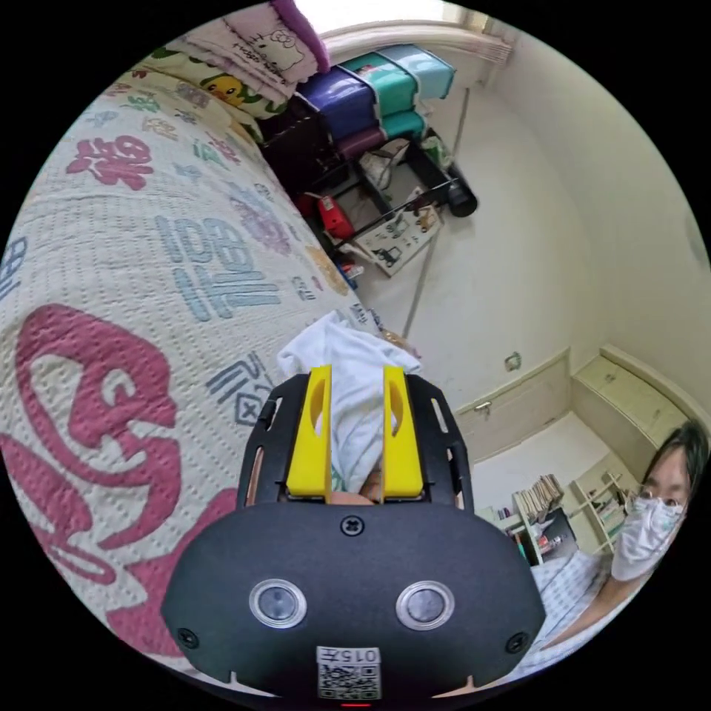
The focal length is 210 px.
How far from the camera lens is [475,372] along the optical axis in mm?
2022

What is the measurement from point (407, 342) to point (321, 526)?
2000 millimetres

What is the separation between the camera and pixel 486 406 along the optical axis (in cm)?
216.1

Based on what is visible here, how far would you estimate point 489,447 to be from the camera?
7.747 ft

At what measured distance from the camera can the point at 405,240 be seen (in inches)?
60.39

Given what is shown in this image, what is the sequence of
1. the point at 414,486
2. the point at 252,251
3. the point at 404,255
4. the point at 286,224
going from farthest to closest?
1. the point at 404,255
2. the point at 286,224
3. the point at 252,251
4. the point at 414,486

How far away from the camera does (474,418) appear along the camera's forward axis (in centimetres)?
223.1

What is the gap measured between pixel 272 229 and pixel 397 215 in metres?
1.251

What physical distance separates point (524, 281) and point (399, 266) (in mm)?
1303

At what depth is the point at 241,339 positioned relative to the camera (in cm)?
18.6

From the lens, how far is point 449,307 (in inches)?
71.12

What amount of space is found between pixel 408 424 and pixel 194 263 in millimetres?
232

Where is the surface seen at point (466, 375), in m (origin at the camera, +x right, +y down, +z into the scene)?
(1.164, 0.133, 2.045)

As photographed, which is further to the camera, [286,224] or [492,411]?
[492,411]

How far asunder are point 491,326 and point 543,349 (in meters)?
0.810

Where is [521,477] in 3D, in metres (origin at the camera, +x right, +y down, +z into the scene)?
(1.941, 1.356, 1.779)

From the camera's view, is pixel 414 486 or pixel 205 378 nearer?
pixel 414 486

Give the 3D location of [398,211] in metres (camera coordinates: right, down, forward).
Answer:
(0.283, -1.022, 1.179)

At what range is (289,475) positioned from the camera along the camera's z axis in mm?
64

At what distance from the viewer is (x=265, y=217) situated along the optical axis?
1.143ft

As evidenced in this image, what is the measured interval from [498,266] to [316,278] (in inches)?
76.51

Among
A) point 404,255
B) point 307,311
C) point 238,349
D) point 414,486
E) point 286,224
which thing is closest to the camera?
point 414,486

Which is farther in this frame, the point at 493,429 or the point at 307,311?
the point at 493,429
